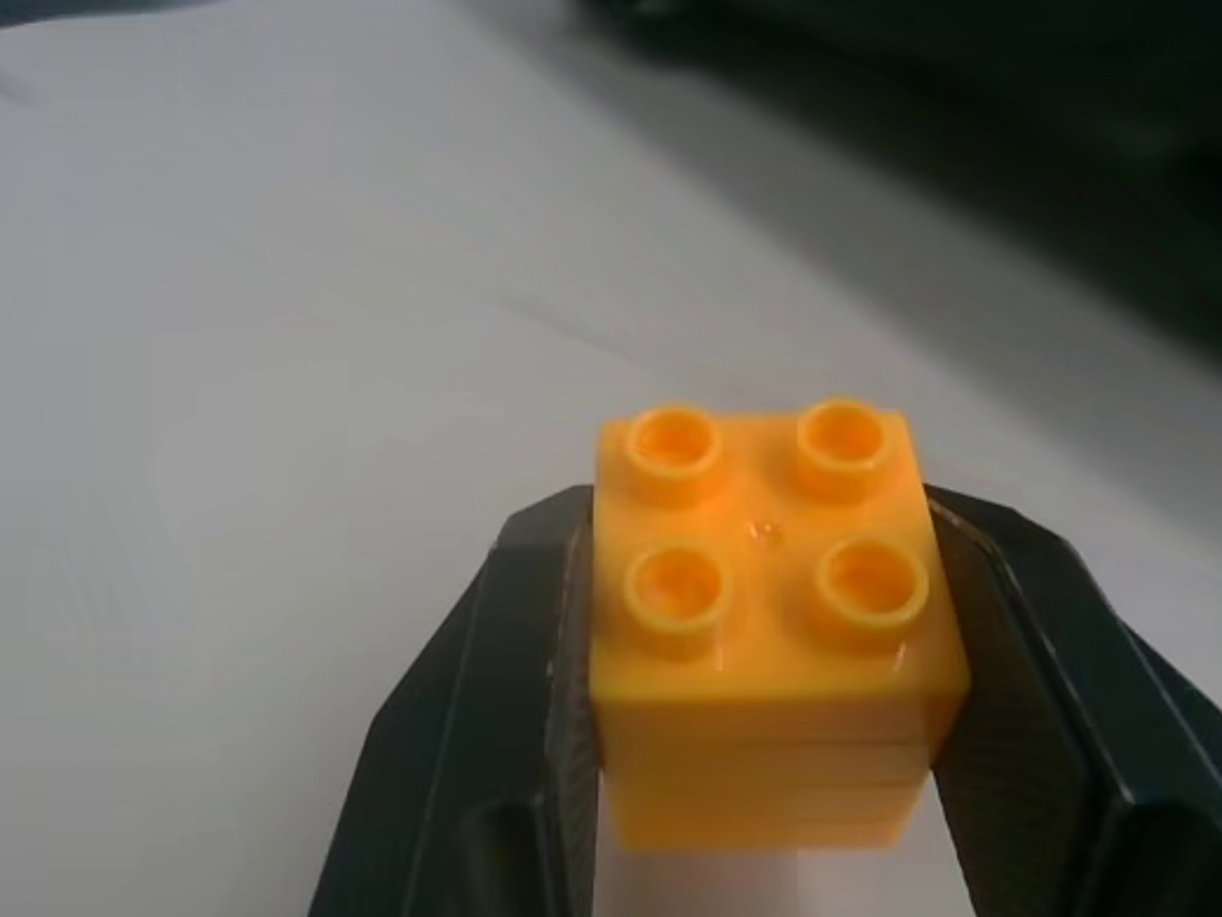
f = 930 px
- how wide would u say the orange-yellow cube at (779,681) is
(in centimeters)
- Approximately 3.1 cm.
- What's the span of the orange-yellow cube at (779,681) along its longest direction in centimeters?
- Approximately 4.4 cm.
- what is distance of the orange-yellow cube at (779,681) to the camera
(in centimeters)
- Approximately 7.5 cm.
